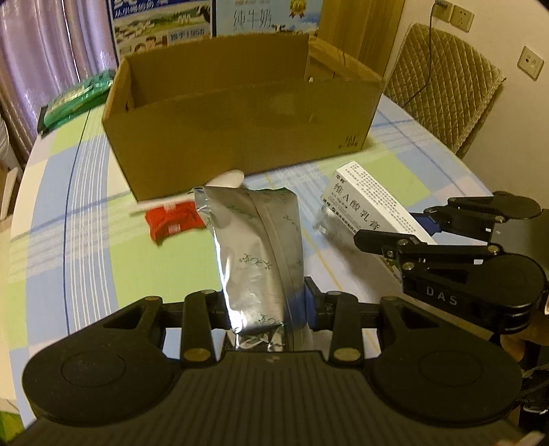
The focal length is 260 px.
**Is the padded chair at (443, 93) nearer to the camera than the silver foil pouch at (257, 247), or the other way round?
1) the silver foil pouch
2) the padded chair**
1) the silver foil pouch

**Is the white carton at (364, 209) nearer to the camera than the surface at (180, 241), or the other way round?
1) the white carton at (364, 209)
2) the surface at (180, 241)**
1) the white carton at (364, 209)

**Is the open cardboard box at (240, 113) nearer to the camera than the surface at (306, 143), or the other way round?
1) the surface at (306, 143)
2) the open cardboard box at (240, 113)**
2) the open cardboard box at (240, 113)

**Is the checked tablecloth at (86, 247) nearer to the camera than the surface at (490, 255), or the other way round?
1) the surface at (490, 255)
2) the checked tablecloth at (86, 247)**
1) the surface at (490, 255)

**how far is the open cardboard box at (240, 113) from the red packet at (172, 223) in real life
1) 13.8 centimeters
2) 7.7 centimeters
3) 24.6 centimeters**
1) 13.8 centimeters

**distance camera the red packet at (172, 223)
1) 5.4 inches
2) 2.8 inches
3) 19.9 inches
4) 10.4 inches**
4) 10.4 inches

